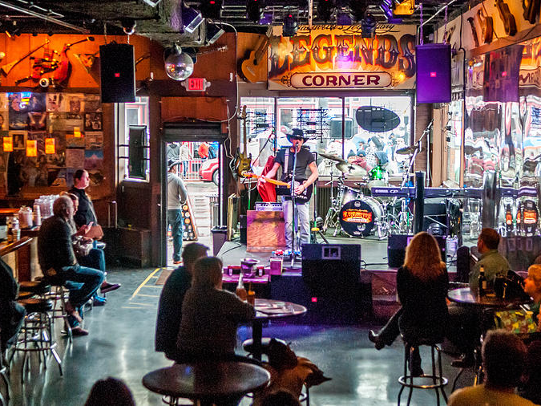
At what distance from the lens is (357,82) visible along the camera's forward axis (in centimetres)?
1336

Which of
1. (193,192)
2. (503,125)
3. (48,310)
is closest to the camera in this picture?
(48,310)

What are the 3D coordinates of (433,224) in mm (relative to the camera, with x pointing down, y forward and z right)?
(303, 11578, 2320)

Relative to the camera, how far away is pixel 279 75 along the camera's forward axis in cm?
1332

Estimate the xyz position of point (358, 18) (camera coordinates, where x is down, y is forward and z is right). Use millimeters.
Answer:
(-2128, 9322, 1014)

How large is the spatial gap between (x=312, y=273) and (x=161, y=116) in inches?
179

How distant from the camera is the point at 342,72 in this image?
1331 cm

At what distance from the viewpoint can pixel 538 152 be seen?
7.44 m

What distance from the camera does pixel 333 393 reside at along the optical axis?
22.9ft

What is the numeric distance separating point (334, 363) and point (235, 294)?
2.87 meters

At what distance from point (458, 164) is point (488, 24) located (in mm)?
2586

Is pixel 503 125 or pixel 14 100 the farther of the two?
pixel 14 100

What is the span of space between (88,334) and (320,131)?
21.6 ft

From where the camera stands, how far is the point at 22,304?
285 inches

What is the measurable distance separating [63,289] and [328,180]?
259 inches

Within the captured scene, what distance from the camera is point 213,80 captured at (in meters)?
12.7

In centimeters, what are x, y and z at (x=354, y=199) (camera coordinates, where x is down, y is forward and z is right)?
(-6, 1258, 131)

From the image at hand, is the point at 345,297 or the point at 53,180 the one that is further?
the point at 53,180

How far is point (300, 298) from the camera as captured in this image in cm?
940

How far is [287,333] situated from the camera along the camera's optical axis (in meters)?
9.02

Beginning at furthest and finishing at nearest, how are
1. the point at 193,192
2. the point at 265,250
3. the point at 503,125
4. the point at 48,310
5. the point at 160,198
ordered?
the point at 193,192 → the point at 160,198 → the point at 265,250 → the point at 503,125 → the point at 48,310

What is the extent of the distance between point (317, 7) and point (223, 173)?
4.35 m

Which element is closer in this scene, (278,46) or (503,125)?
(503,125)
